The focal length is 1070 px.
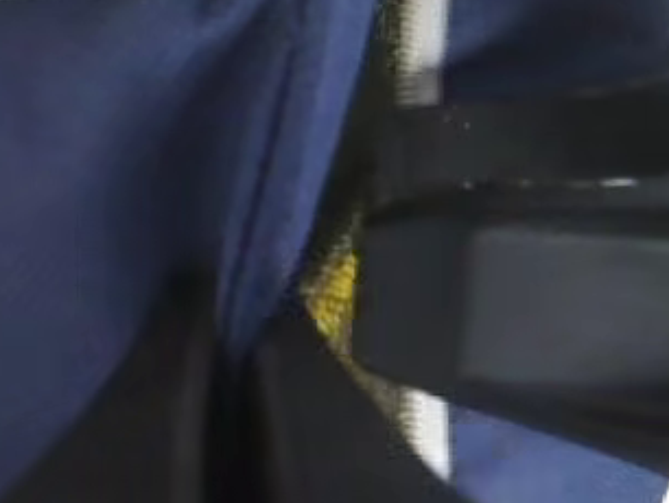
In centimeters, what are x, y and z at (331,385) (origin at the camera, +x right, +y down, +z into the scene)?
(0.0, 1.2, 9.6)

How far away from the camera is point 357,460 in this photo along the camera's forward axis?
85 mm

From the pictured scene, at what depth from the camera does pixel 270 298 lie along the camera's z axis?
0.349ft

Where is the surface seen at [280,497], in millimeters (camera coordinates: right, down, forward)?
(-4, 17, 80)

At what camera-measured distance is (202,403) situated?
92 millimetres

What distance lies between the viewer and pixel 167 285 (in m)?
0.110

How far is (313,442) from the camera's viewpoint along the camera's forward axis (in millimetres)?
87

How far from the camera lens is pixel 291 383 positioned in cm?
9.6

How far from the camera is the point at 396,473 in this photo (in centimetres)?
8.4

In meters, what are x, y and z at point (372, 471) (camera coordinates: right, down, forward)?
(0.003, 0.016, 0.083)

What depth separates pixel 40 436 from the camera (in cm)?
11.5

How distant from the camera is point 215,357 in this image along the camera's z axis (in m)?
0.102
